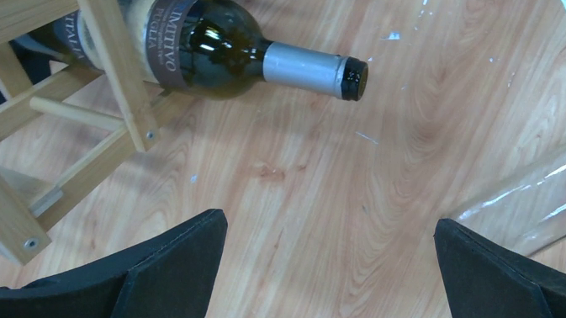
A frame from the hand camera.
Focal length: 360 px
Operator: Suppose the picture were reflected as in a mirror. Where would the gripper sit relative to the dark green wine bottle at (207, 52), left or right?
Robot: left
Operator: To slide the wine rack at (18, 204) toward the centre of the photo, which side of it should I push, left or right?
Robot: left
